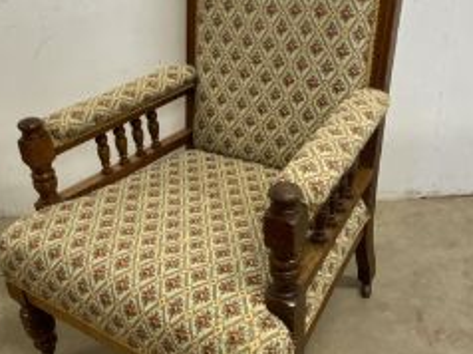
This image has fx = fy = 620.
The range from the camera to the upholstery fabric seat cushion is 1.07 m.
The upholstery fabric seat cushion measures 0.50 m across.
